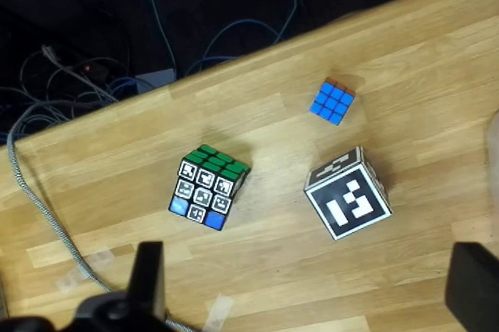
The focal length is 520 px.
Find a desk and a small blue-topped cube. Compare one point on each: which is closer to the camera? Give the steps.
Desk: pixel (296, 323), depth: about 58.0 cm
Small blue-topped cube: pixel (333, 101), depth: about 46.4 cm
Depths: 46.4 < 58.0
Closer: small blue-topped cube
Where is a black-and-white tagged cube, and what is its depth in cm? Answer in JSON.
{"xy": [348, 199], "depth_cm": 46.3}
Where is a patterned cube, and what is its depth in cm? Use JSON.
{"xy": [204, 191], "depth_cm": 48.9}
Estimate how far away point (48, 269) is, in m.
0.63
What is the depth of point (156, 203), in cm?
57.0
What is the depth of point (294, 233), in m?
0.55
